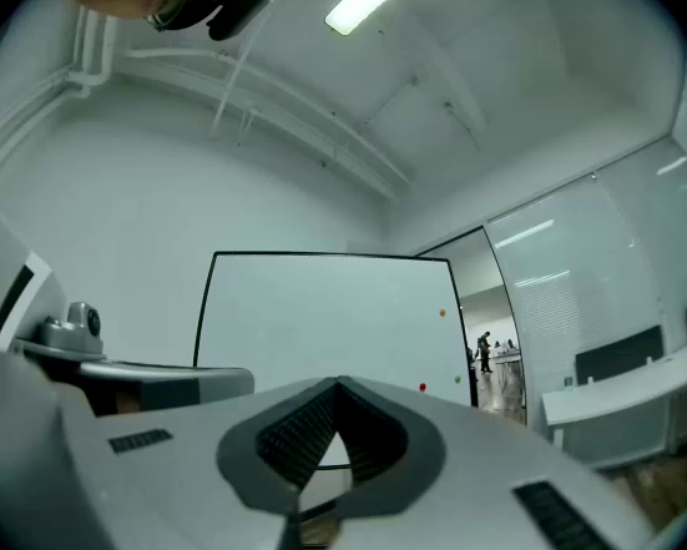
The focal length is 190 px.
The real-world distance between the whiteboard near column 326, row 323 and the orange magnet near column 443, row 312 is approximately 53.9 cm.
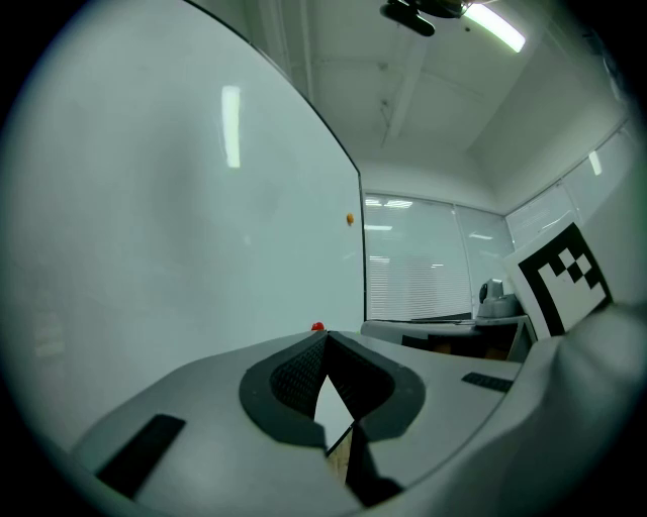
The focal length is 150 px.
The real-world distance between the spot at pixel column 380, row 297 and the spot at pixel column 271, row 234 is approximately 137.8 cm.
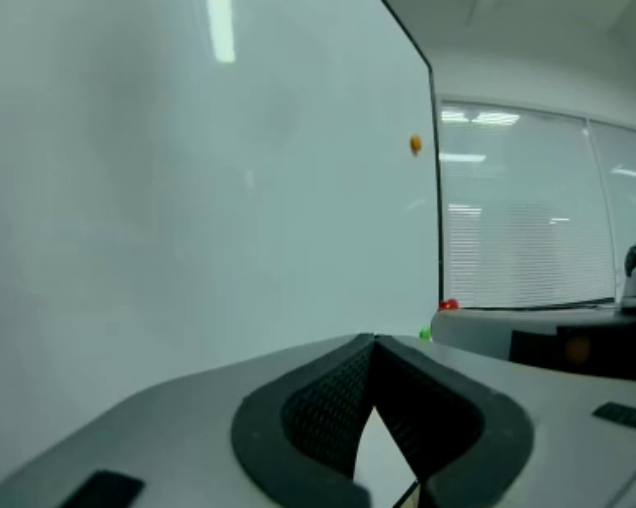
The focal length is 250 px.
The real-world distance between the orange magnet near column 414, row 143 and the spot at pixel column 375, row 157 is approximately 12.5 cm.
